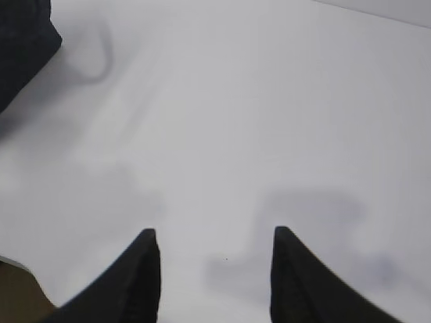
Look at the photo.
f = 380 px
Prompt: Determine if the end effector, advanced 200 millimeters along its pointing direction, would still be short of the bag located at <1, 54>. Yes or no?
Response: Yes

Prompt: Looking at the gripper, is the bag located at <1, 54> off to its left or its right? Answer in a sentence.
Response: Horizontally, the bag located at <1, 54> is offset from the gripper to the left.

